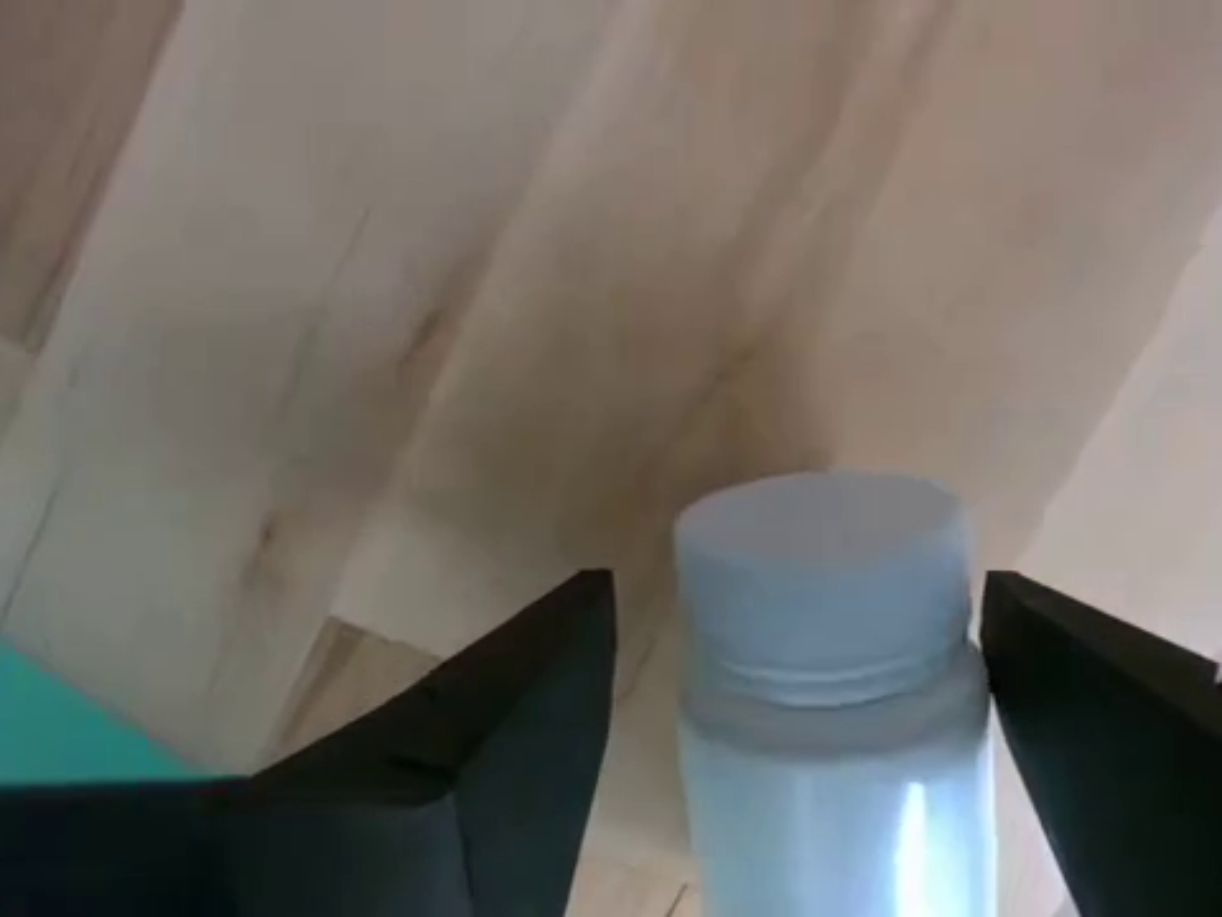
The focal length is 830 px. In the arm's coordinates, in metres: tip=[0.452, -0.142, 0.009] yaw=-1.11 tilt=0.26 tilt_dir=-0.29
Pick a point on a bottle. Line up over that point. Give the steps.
Bottle: at (833, 717)
Where the gripper would land: (812, 599)
Gap right in the image ≈ -0.003 m
Gap up in the image ≈ -0.006 m
Image right, in the arm's axes = (cos(yaw), sin(yaw)) = (cos(-1.11), sin(-1.11)) = (0.445, -0.896)
Image up, in the arm's axes = (-sin(yaw), cos(yaw)) = (0.896, 0.445)
Move = gap right × image right + gap up × image up = -0.003 × (0.445, -0.896) + (-0.006) × (0.896, 0.445) = (-0.007, 0.000) m
Goal = tip + move = (0.452, -0.142) + (-0.007, 0.000) = (0.445, -0.142) m
Distance to move = √((-0.007)² + 0.000²) = 0.007 m
Lined up before the move (within 0.02 m)? 0.007 < 0.02, so yes
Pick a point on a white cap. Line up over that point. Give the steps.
White cap: at (828, 551)
Where the gripper would land: (812, 599)
Gap right in the image ≈ -0.003 m
Gap up in the image ≈ 0.012 m
Image right, in the arm's axes = (cos(yaw), sin(yaw)) = (cos(-1.11), sin(-1.11)) = (0.445, -0.896)
Image up, in the arm's axes = (-sin(yaw), cos(yaw)) = (0.896, 0.445)
Move = gap right × image right + gap up × image up = -0.003 × (0.445, -0.896) + 0.012 × (0.896, 0.445) = (0.009, 0.008) m
Goal = tip + move = (0.452, -0.142) + (0.009, 0.008) = (0.461, -0.134) m
Distance to move = √(0.009² + 0.008²) = 0.012 m
Lined up before the move (within 0.02 m)? 0.012 < 0.02, so yes
